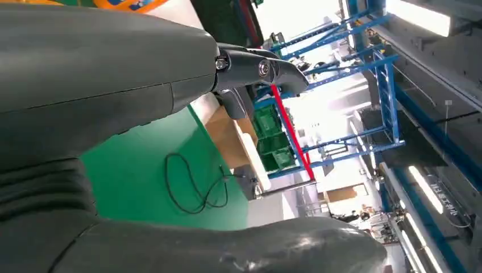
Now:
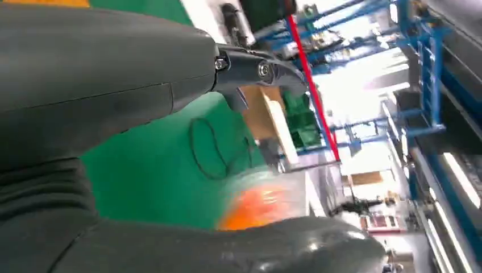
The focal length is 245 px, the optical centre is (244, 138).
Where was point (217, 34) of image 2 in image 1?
hidden
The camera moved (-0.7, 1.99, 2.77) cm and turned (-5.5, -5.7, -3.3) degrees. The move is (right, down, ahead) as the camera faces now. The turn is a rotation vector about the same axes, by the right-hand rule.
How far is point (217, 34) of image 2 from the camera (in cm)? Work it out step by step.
Same point in image 1: hidden, so can't triangulate
Estimated depth ≈ 81.0 cm
